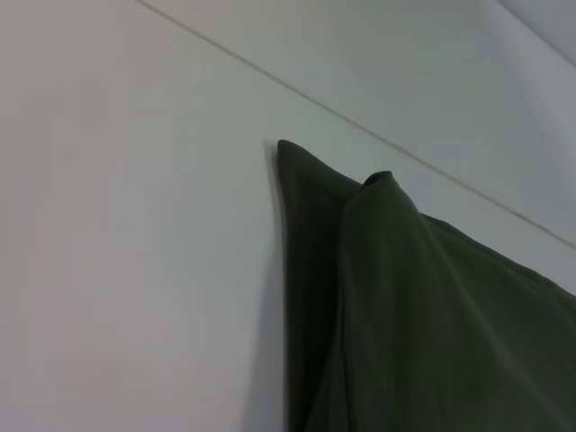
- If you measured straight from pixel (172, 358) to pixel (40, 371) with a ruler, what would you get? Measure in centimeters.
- 4.5 cm
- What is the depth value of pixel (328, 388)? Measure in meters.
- 0.237 m
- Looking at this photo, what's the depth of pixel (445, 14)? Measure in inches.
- 27.3 in
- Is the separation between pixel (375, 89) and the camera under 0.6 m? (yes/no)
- yes
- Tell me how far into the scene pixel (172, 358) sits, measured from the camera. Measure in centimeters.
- 19.8 cm
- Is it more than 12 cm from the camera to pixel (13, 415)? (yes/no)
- yes
